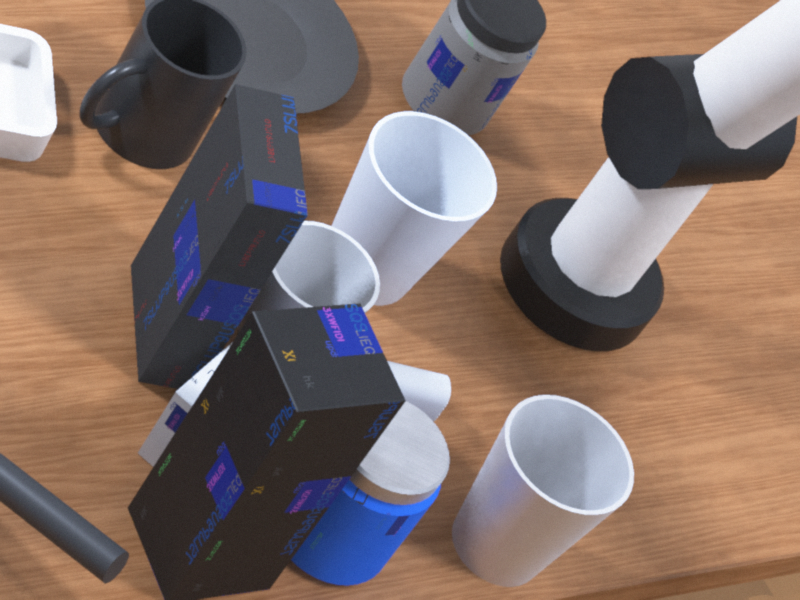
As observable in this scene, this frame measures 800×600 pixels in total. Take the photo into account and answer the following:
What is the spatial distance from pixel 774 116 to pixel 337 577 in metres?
0.40

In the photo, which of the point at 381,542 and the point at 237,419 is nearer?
the point at 237,419

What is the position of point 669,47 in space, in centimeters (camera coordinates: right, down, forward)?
(20.8, -19.5, 221.3)

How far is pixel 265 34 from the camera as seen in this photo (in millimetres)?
2015

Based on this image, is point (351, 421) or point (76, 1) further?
point (76, 1)

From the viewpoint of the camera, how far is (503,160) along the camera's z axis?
2047 mm

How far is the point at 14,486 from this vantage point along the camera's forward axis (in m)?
1.60

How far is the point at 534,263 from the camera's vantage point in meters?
1.94

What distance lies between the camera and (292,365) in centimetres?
155.8

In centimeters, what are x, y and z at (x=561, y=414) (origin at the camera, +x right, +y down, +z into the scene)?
(10.0, 7.1, 177.8)

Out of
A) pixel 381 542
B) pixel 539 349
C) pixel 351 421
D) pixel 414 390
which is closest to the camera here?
pixel 351 421

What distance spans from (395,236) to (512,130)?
0.860 feet

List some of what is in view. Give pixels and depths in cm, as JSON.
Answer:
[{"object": "mug", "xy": [166, 83], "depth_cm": 183.3}, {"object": "jar", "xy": [473, 60], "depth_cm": 198.0}]

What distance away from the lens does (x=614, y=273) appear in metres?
1.93

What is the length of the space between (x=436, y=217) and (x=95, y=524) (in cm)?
30.3

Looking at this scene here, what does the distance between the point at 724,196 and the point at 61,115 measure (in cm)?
52.6

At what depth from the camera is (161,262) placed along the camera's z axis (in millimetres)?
1771

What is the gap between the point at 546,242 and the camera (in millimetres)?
1959
